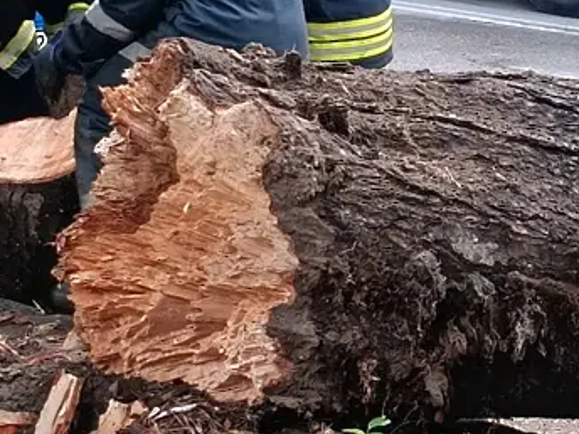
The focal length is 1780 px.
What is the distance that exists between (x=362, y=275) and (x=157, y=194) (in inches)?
22.5

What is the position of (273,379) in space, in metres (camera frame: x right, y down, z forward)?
(-0.04, 0.37, 4.05)

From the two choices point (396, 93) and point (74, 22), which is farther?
point (74, 22)

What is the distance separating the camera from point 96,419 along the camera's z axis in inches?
172

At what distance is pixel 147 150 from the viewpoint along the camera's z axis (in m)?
4.22

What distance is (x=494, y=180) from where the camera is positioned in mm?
4090

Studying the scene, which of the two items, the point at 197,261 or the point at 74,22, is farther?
the point at 74,22

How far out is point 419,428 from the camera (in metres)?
4.31

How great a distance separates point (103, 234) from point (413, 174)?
0.79m

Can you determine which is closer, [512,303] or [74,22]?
[512,303]

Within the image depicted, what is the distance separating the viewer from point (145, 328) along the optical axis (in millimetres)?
4244

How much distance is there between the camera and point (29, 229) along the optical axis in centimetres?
578

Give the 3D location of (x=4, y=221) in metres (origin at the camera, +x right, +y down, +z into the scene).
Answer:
(-0.93, 0.01, 5.82)

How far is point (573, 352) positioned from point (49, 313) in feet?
7.04

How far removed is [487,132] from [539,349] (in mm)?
527

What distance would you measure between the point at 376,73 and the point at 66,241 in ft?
2.87

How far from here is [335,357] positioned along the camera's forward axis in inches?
160

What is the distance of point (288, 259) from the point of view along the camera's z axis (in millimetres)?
3982

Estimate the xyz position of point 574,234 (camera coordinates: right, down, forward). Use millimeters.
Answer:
(651, 41, 4035)

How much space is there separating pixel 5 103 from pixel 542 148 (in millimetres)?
3803

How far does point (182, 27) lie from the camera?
5214mm
